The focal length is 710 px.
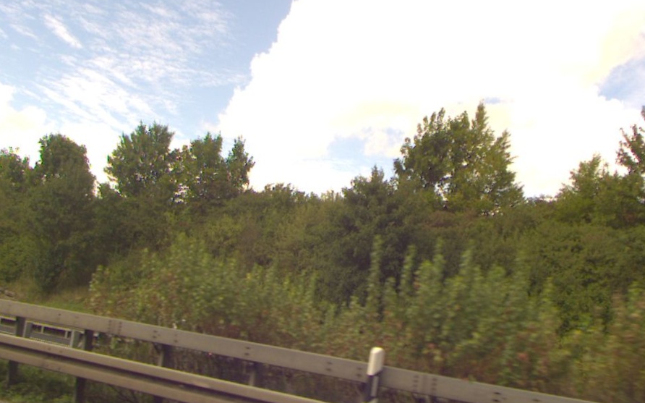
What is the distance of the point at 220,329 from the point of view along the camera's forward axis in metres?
7.90

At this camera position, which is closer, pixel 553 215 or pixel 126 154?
pixel 553 215

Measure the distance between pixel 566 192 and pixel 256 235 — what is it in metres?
16.7

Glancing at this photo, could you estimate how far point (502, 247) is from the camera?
32.1 meters

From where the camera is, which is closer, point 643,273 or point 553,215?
point 643,273

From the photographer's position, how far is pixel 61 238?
43723mm

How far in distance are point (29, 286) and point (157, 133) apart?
1315 cm

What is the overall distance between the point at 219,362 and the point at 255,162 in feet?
128

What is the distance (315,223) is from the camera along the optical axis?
3877 cm

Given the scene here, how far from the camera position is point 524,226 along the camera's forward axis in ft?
111

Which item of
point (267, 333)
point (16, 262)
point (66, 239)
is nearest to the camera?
point (267, 333)

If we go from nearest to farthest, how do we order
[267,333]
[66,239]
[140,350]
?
[267,333]
[140,350]
[66,239]

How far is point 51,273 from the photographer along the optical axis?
43.9 m

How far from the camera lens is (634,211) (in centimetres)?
3102

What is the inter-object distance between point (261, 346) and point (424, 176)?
102 feet

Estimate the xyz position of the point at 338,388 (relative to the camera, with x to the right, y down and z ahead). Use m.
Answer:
(0.18, 2.04, 7.97)

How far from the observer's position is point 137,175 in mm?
49785

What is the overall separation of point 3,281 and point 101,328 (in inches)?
1761

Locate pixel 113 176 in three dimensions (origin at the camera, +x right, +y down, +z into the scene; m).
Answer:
(-14.77, -1.64, 50.98)

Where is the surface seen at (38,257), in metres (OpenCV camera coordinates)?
(-17.57, 3.34, 44.08)

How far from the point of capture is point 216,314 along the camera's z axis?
791cm

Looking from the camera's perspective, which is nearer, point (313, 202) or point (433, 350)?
point (433, 350)

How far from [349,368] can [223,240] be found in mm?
33879
